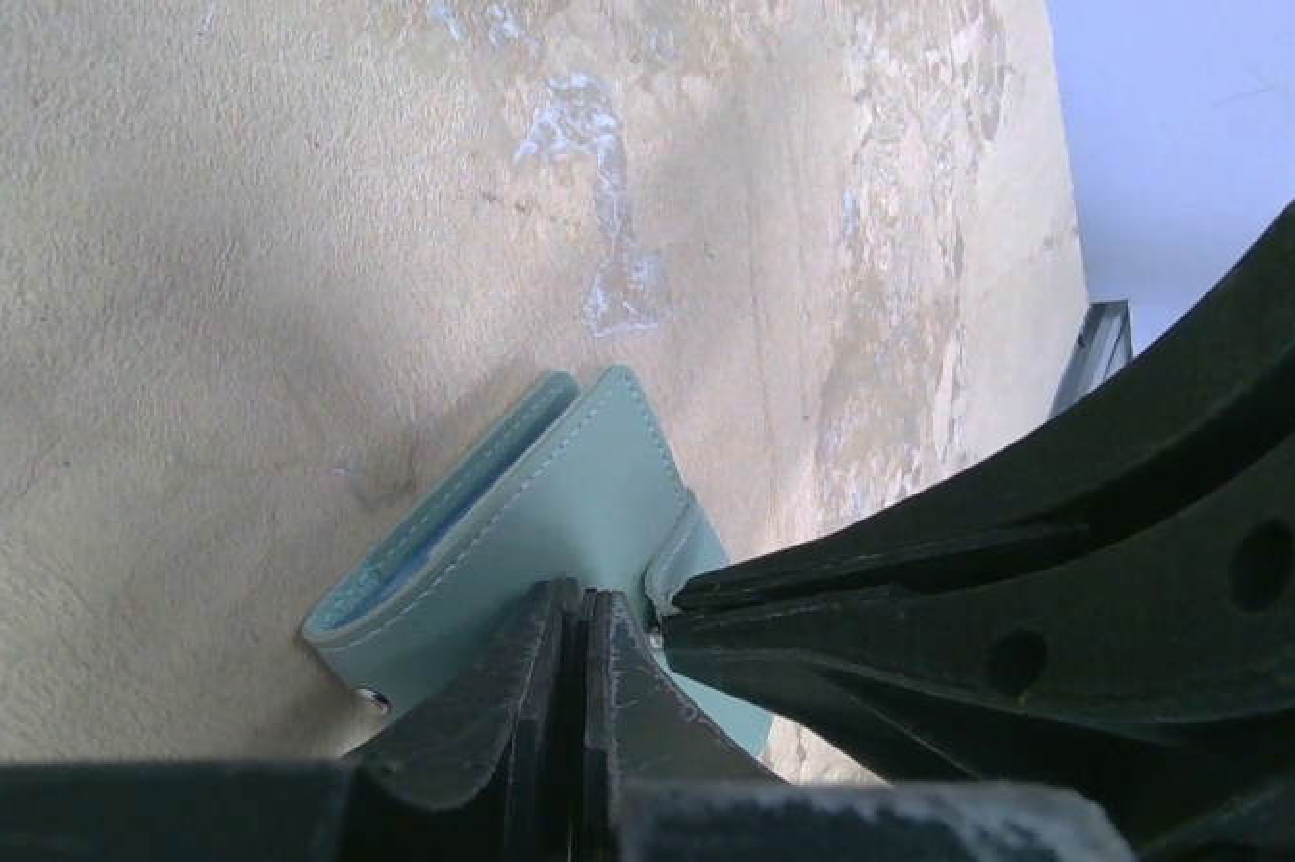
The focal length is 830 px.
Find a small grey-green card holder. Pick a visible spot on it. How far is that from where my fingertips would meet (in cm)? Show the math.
Where the fingertips would meet: at (581, 603), depth: about 14.8 cm
Small grey-green card holder: at (562, 501), depth: about 15.3 cm
Ahead = object depth - fingertip depth = 15.3 - 14.8 = 0.5 cm
Right of the fingertips: about -0.4 cm
Down from the fingertips: about -1.8 cm
Straight-line distance = sqrt(ahead^2 + right^2 + down^2) = sqrt(0.5^2 + (-0.4)^2 + (-1.8)^2) = 1.9 cm
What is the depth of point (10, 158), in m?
0.104
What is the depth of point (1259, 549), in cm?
7.2
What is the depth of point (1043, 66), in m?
0.419
